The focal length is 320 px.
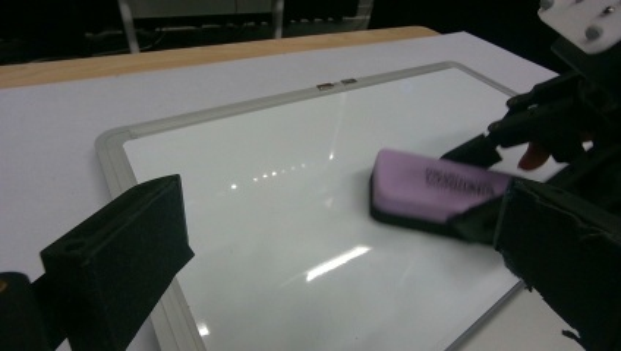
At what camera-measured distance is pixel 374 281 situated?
18.1 cm

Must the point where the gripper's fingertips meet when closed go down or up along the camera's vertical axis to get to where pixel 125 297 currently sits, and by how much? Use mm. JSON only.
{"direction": "down", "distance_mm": 18}

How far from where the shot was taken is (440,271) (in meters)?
0.192

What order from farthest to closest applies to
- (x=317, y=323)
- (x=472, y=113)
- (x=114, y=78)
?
(x=472, y=113)
(x=114, y=78)
(x=317, y=323)

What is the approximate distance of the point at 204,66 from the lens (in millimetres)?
363

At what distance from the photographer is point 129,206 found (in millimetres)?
70

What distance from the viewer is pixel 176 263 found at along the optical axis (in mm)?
84

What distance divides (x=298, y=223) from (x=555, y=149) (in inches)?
6.80

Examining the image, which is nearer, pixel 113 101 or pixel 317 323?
pixel 317 323

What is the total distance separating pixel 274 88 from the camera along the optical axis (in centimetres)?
34.4

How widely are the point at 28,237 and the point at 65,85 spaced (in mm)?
183

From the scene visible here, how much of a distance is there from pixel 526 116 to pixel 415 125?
11.4cm

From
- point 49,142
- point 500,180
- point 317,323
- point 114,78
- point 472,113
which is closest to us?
point 317,323

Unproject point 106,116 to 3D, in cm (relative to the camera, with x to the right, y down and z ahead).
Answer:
(-17.7, -5.2, 27.4)

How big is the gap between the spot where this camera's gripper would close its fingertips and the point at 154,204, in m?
0.061

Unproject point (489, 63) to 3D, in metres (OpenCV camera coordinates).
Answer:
(0.280, -0.176, 0.493)

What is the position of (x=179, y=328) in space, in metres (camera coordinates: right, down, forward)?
(-0.062, 0.072, 0.149)

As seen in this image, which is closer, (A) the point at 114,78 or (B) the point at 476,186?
(B) the point at 476,186

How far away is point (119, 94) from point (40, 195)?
0.131 metres

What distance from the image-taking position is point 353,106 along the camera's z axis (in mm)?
323

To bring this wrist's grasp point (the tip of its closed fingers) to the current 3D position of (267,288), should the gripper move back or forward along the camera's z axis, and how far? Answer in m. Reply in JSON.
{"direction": "forward", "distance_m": 0.057}

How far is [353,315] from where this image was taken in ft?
0.544

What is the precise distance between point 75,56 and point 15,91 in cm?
142.1

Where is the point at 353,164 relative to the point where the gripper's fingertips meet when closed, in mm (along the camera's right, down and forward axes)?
(25, -17, 142)

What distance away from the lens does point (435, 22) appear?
3.720 feet

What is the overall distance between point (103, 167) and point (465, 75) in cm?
42.5

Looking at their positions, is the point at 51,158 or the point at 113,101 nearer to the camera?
the point at 51,158
